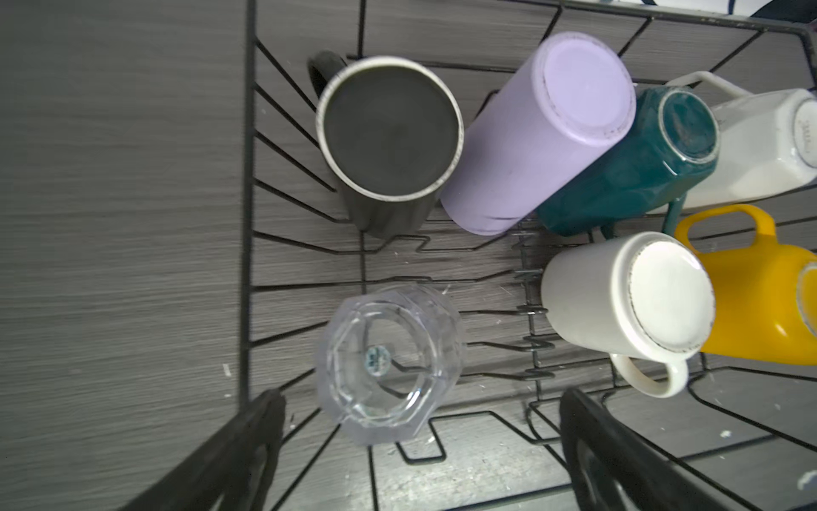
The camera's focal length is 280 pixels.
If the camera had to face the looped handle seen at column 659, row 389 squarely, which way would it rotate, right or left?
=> right
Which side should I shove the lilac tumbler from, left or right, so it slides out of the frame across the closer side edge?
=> left
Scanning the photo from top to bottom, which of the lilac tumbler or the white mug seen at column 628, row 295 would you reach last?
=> the white mug
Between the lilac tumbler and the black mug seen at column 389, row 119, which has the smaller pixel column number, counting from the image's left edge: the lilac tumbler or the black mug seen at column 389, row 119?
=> the black mug
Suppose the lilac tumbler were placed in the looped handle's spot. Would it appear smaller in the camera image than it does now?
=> yes
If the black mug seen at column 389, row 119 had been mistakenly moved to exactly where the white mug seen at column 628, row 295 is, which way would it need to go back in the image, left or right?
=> left
